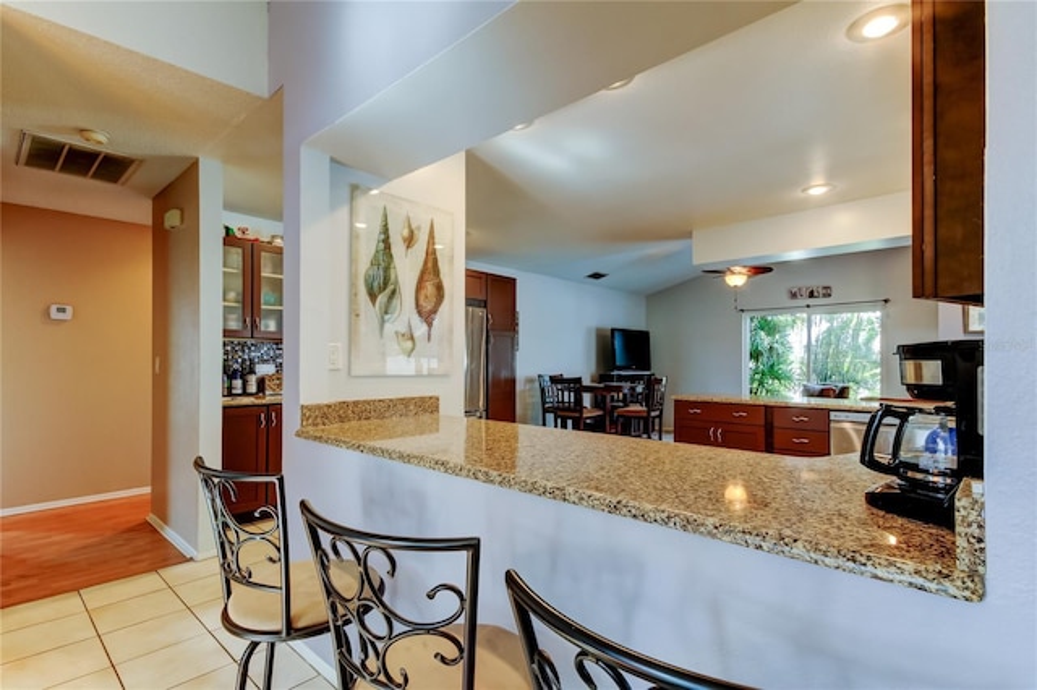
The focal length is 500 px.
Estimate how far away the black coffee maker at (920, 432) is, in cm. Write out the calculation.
Opposite edges: (924, 342), (921, 521)
Actual span ≈ 30.6 cm
Span in the image = sqrt((924 - 921)^2 + (521 - 342)^2) = 179 px
Depth = focal length * actual span / span in the image = 500 * 30.6 / 179 = 85.5 cm
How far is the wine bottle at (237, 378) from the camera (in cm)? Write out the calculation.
Opposite edges: (236, 360), (237, 395)
Actual span ≈ 27.9 cm
Span in the image = sqrt((237 - 236)^2 + (395 - 360)^2) = 35 px
Depth = focal length * actual span / span in the image = 500 * 27.9 / 35 = 398.6 cm
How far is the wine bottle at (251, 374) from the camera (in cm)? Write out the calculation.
Opposite edges: (250, 358), (250, 395)
Actual span ≈ 29.5 cm
Span in the image = 395 - 358 = 37 px
Depth = focal length * actual span / span in the image = 500 * 29.5 / 37 = 398.6 cm
